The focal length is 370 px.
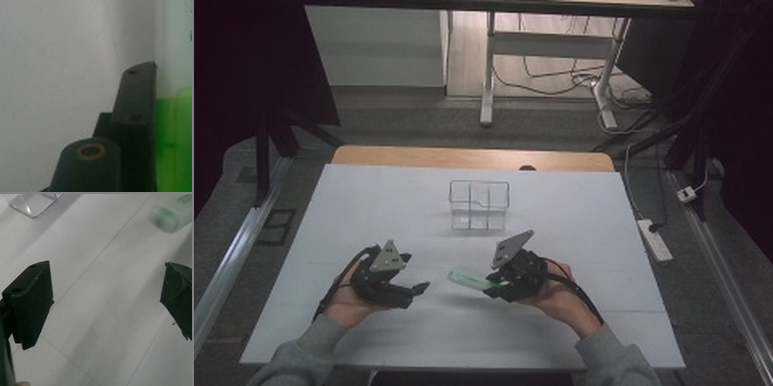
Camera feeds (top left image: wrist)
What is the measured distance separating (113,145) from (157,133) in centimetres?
1.6

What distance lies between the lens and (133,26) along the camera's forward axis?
0.170 meters

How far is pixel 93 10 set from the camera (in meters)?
0.176

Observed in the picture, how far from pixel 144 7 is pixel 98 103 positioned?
0.168 feet

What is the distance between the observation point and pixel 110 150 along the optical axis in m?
0.070

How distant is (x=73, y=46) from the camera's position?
17.3cm

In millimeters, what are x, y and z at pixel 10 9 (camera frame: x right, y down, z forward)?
(-40, -42, 184)

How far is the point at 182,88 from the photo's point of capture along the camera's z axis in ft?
0.274

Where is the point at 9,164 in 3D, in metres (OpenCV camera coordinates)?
(-0.035, 0.028, 0.164)

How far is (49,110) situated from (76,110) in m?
0.012

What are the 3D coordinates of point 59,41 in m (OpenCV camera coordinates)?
(-0.016, -0.026, 0.175)

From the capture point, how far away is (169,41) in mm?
86

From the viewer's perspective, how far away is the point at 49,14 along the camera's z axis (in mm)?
180

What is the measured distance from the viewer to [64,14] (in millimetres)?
178

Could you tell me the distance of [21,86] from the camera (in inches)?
6.78
